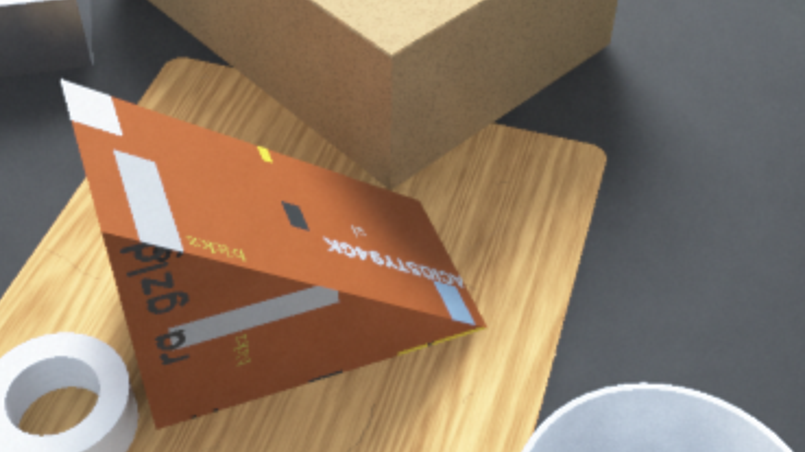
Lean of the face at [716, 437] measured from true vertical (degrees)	4 degrees
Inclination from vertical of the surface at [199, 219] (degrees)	50 degrees
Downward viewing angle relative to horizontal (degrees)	48 degrees
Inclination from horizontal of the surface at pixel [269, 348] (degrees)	90 degrees
